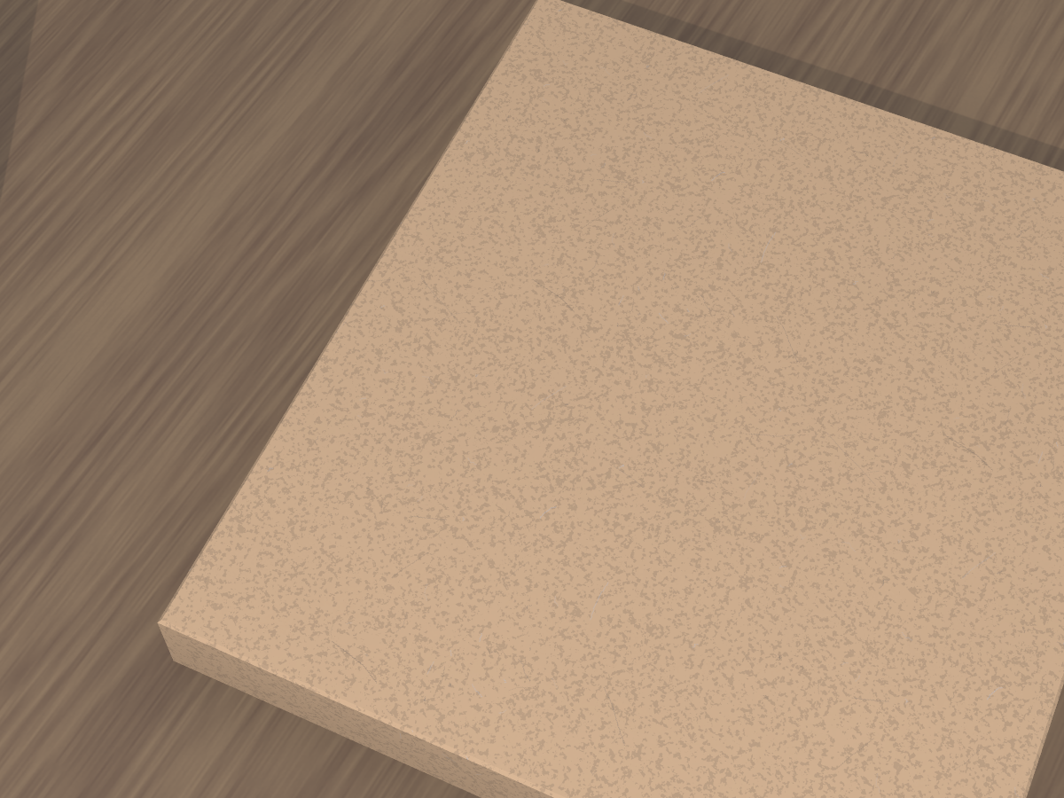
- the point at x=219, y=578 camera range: 0.416m.
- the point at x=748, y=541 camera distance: 0.421m.
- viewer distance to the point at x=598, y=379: 0.443m.
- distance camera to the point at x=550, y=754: 0.394m.
